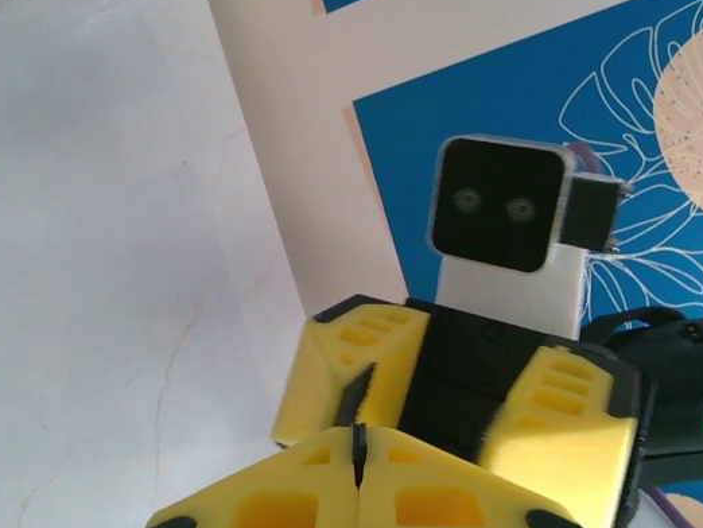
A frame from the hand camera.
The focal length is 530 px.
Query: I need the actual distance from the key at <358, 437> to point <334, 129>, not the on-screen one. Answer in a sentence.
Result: In the real scene, the key at <358, 437> and point <334, 129> are separated by 624 mm, point to point.
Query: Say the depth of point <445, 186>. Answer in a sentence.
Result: From the look of it, point <445, 186> is 182 mm from the camera.
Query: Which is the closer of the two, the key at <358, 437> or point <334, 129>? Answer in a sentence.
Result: Between the key at <358, 437> and point <334, 129>, the one that comes first in depth is the key at <358, 437>.
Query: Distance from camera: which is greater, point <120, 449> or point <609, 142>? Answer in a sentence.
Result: For point <120, 449> versus point <609, 142>, the deeper object is point <609, 142>.
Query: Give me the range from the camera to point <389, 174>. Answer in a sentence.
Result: The distance from the camera to point <389, 174> is 668 mm.
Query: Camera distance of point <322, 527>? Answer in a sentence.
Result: The camera's distance to point <322, 527> comes out to 62 mm.
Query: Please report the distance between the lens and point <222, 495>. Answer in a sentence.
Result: The camera sees point <222, 495> at a depth of 69 mm.
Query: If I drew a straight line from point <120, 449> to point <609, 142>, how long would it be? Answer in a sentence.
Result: The Euclidean distance from point <120, 449> to point <609, 142> measures 567 mm.
